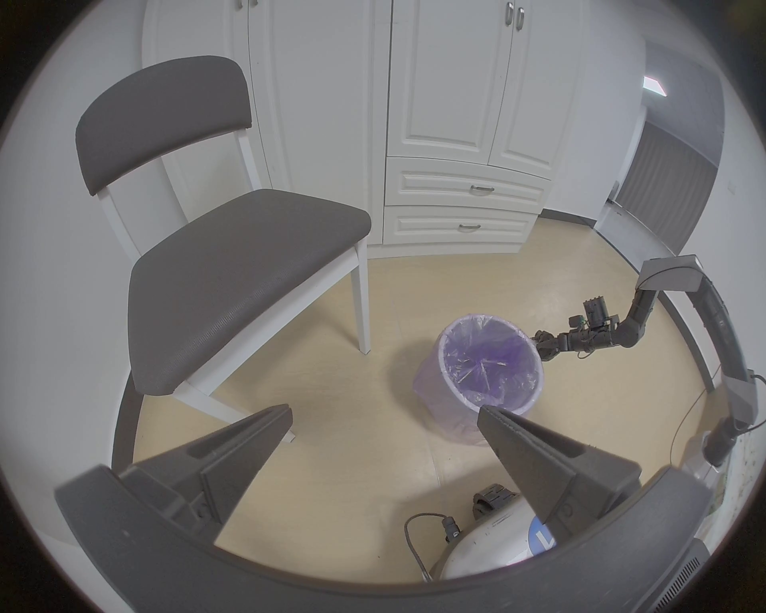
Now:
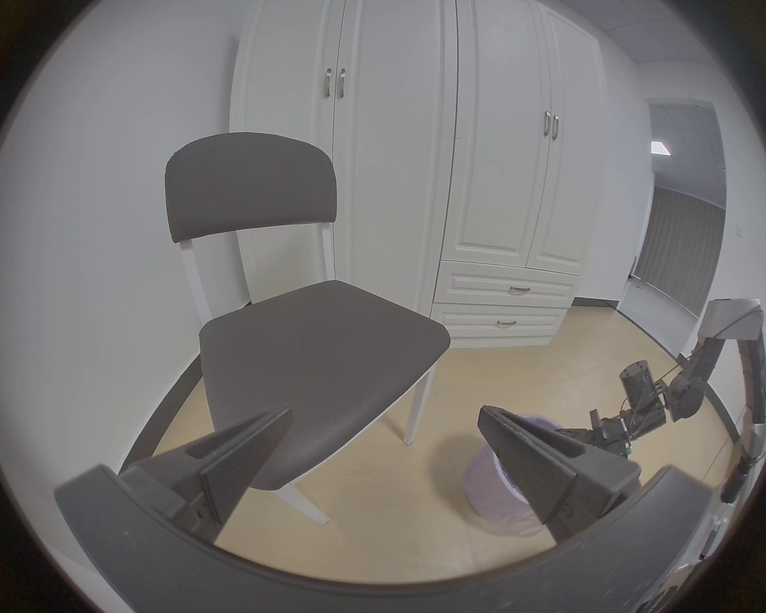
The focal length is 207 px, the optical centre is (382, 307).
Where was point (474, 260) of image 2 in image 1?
[426, 156]
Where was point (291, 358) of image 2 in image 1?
[196, 268]
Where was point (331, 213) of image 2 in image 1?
[245, 119]
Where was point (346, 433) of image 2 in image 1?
[230, 327]
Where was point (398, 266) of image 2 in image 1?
[340, 169]
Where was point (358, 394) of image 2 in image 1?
[247, 286]
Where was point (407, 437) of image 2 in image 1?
[362, 346]
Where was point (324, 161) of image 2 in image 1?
[233, 69]
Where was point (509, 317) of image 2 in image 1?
[472, 220]
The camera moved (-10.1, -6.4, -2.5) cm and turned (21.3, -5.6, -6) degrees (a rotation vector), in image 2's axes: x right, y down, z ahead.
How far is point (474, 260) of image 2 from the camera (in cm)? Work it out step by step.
Same point in image 1: (426, 156)
Lens distortion: too large to triangulate
Depth by eye: about 76.0 cm
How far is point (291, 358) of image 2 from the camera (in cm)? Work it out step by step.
Same point in image 1: (196, 268)
Lens distortion: too large to triangulate
Depth by eye: about 28.4 cm
